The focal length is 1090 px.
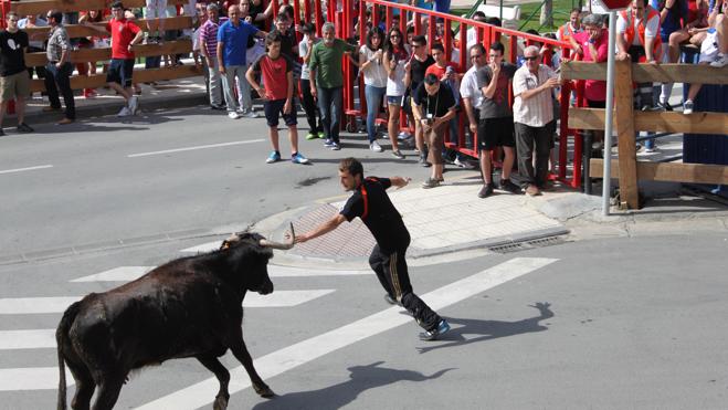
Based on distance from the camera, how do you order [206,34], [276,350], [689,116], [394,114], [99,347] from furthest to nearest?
[206,34], [394,114], [689,116], [276,350], [99,347]

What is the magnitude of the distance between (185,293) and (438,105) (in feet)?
24.4

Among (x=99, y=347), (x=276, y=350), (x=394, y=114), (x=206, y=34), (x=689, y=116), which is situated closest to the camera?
(x=99, y=347)

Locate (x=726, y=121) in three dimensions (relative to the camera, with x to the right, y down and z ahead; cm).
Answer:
(414, -96, 1241)

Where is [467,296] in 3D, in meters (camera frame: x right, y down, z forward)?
(1.02, 0.90, 10.66)

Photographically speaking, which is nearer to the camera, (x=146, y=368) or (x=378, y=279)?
(x=146, y=368)

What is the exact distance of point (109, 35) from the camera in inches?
802

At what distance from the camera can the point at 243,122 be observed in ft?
62.6

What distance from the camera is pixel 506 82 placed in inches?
550

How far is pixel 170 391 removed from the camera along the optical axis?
28.5 feet

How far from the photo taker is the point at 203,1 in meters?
21.6

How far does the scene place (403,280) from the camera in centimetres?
956

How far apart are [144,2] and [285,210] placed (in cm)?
808

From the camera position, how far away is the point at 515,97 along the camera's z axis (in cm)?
1373

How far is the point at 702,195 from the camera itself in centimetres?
1341

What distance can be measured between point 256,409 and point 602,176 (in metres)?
6.25

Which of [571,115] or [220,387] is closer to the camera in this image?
[220,387]

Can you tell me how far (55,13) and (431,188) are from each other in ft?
27.7

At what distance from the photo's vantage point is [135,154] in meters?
17.0

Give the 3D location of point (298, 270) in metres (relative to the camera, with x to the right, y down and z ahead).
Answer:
(-0.71, 0.71, 11.82)

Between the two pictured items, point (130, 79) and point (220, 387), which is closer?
point (220, 387)

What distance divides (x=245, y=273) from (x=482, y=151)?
627cm

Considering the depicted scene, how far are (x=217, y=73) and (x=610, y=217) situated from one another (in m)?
9.50
